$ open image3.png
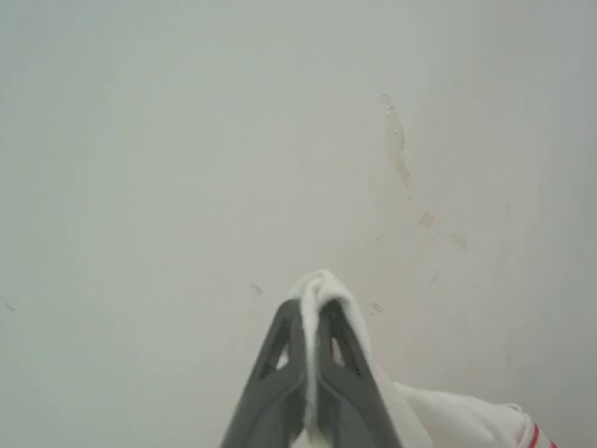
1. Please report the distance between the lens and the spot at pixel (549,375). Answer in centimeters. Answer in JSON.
{"answer_cm": 45.4}
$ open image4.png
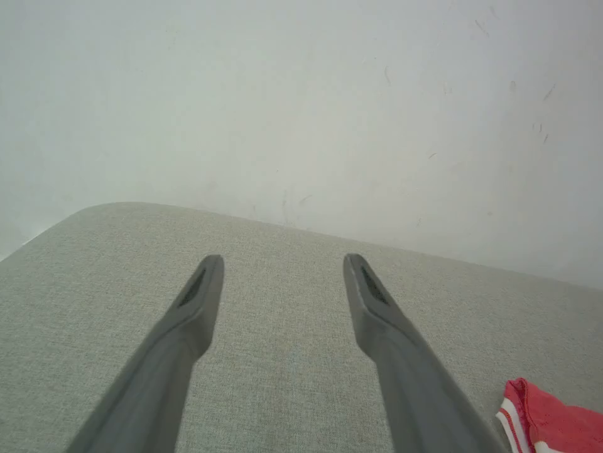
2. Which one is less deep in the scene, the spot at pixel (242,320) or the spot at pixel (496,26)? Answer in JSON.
{"answer": "spot at pixel (242,320)"}
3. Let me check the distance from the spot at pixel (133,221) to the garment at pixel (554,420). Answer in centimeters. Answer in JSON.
{"answer_cm": 46.4}
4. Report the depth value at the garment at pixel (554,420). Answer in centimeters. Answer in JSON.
{"answer_cm": 21.6}
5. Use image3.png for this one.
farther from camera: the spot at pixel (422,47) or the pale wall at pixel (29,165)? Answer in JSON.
{"answer": "spot at pixel (422,47)"}
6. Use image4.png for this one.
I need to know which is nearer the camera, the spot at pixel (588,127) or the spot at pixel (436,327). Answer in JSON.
{"answer": "spot at pixel (436,327)"}
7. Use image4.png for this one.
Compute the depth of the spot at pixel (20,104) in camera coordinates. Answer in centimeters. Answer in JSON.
{"answer_cm": 52.1}
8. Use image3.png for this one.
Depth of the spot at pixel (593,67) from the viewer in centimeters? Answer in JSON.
{"answer_cm": 49.0}
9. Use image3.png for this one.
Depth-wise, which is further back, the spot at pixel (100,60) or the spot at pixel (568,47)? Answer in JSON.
{"answer": "spot at pixel (568,47)"}
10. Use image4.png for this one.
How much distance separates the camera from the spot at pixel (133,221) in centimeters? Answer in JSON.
{"answer_cm": 40.3}
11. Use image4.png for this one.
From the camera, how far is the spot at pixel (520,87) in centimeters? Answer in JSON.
{"answer_cm": 47.8}
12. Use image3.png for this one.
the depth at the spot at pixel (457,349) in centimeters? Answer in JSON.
{"answer_cm": 43.7}
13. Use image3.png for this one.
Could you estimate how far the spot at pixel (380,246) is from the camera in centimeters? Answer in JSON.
{"answer_cm": 43.5}
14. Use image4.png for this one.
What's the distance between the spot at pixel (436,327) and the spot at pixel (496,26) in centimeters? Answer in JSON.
{"answer_cm": 43.9}
